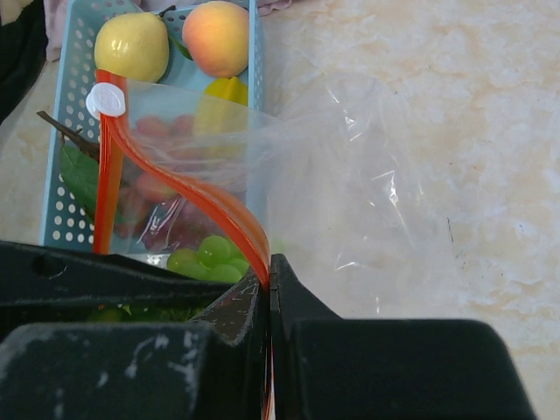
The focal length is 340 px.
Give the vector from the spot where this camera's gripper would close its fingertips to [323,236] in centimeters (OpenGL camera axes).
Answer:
(4.9, -0.5, -21.3)

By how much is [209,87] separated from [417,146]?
229 millimetres

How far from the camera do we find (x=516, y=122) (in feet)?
1.145

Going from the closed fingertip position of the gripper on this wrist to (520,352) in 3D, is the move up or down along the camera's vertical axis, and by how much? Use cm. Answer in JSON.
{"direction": "down", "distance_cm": 10.9}

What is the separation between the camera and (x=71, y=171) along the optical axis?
0.306 metres

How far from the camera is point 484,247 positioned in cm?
33.4

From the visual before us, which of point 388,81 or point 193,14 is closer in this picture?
point 193,14

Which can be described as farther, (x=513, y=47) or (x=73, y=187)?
(x=513, y=47)

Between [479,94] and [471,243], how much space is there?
0.521 feet

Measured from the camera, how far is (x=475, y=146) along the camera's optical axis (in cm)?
35.2

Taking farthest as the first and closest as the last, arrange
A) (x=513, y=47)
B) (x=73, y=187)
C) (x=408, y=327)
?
(x=513, y=47) > (x=73, y=187) > (x=408, y=327)

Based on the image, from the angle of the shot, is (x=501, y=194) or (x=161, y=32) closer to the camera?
(x=501, y=194)

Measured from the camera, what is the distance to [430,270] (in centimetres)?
33.9

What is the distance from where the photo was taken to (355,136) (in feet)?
1.230

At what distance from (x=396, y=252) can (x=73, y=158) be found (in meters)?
0.320

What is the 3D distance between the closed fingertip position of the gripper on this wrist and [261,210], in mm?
216

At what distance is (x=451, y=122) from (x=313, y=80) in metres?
0.158

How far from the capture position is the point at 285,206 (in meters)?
0.373

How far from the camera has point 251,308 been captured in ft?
0.284

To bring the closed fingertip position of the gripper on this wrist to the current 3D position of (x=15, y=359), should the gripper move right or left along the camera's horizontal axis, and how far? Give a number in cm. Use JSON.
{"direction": "left", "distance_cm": 2.2}

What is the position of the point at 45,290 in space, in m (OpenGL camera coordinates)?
(-0.075, -0.025, -0.109)

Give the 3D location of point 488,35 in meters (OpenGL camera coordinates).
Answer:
(0.227, 0.193, -0.369)

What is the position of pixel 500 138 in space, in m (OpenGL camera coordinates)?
(0.227, 0.076, -0.349)

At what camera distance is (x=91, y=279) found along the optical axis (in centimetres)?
11.8

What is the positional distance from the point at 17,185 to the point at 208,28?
1.060 feet

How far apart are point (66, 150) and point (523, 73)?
46.1cm

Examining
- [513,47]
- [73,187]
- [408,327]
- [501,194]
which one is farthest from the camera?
[513,47]
